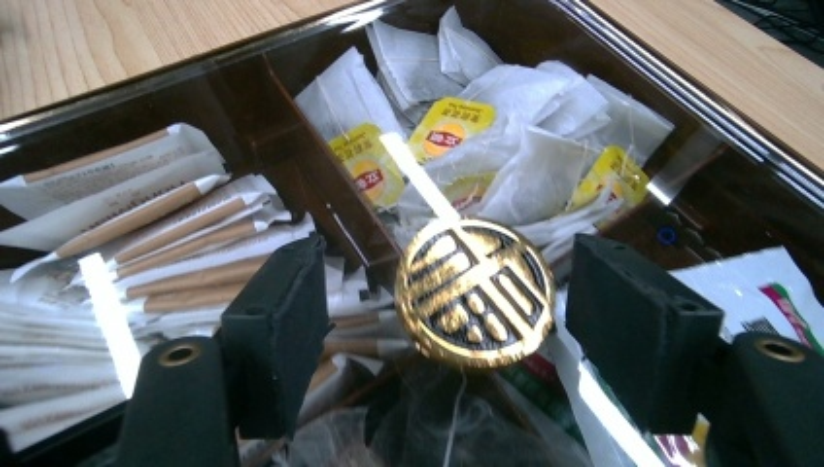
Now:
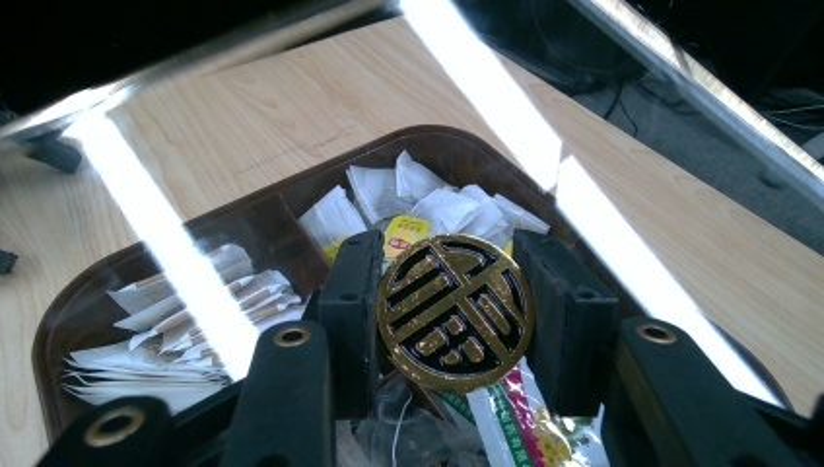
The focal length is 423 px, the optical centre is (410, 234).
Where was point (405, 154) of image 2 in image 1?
[452, 13]
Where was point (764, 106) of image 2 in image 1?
out of view
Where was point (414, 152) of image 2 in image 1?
[466, 12]
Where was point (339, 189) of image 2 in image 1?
[354, 53]
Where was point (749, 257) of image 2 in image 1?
out of view
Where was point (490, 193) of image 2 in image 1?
[582, 73]
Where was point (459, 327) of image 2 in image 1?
moved
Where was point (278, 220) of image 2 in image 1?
[264, 100]
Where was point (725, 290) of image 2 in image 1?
out of view
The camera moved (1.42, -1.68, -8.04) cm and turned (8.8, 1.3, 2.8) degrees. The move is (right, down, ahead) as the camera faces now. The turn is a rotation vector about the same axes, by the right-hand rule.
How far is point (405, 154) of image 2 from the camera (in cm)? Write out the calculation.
In image 1: (452, 13)
Lens distortion: small
Corrected for the turn = (452, 13) rotated by (-8.8, -1.3, -2.8) degrees = (431, 89)
Shift in y = 89 - 154 = -65 px
Pixels from centre = 89 - 234 = -145 px
Depth = (focal length · move down - pixels from centre · move ahead) / shift = (423 · (-1.68) - (-145) · (-8.04)) / (-65) = (-710.64 - 1165.8) / (-65) = -1876.44 / (-65) = 28.9 cm
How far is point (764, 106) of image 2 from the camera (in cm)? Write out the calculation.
In image 1: out of view, so can't triangulate
Depth by eye ≈ 155.7 cm
